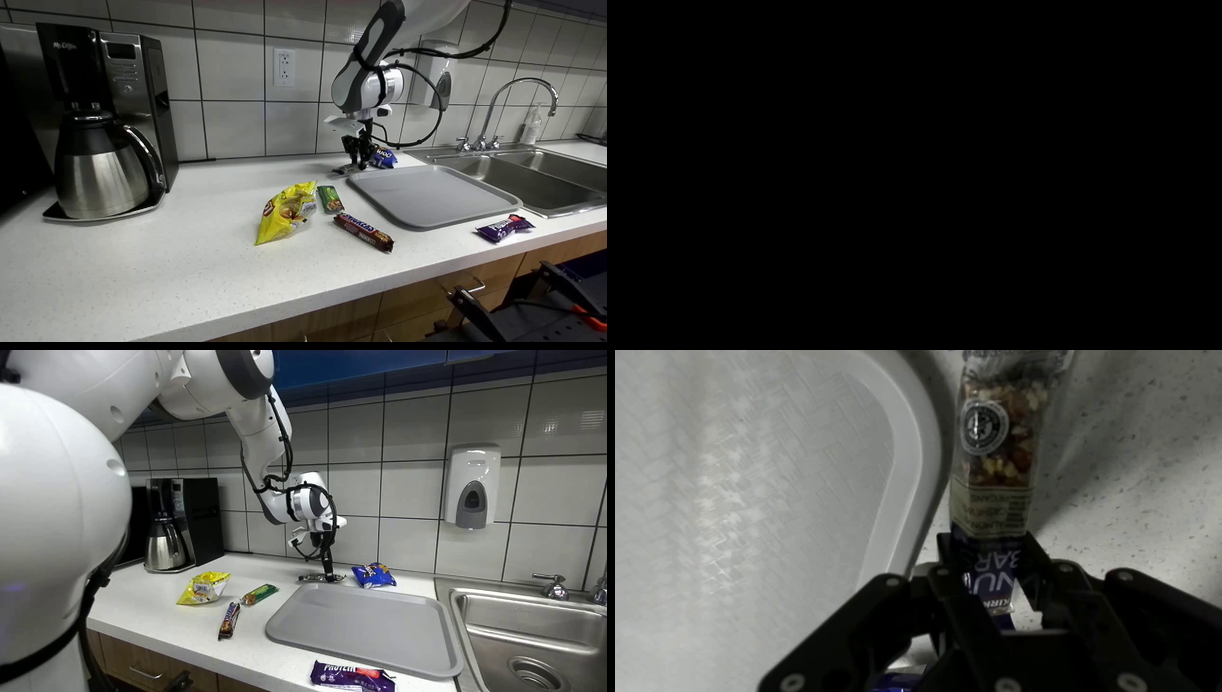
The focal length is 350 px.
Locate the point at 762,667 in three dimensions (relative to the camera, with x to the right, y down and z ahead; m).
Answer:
(-0.107, 0.100, 0.232)

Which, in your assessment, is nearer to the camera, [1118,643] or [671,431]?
[1118,643]

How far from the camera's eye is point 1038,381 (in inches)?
4.63

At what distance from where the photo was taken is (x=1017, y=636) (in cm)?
9.3

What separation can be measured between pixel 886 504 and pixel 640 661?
7.87 inches

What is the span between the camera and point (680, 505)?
0.17 meters

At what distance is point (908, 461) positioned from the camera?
157 millimetres

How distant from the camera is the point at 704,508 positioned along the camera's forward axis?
172mm

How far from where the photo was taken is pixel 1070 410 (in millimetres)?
155

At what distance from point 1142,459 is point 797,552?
0.595 feet

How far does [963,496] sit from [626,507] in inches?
6.50

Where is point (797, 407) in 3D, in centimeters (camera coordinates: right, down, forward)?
(-5.3, -4.7, 14.9)

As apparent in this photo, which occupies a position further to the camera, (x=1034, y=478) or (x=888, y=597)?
(x=1034, y=478)

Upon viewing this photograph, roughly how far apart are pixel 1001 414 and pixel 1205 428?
0.367 ft

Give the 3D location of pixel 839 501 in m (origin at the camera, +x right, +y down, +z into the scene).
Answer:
(-0.041, -0.007, 0.172)

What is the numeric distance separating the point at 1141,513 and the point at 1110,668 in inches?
5.44

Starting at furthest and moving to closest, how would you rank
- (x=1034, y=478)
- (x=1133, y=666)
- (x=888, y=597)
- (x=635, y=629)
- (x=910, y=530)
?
(x=635, y=629) → (x=910, y=530) → (x=1034, y=478) → (x=888, y=597) → (x=1133, y=666)

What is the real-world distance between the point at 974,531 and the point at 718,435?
12.0cm

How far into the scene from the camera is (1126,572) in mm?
121

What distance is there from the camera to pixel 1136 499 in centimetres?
17.9

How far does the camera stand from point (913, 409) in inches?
5.44

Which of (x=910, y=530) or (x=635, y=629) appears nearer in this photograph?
(x=910, y=530)

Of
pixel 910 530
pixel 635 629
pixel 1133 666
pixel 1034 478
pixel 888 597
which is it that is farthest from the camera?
pixel 635 629
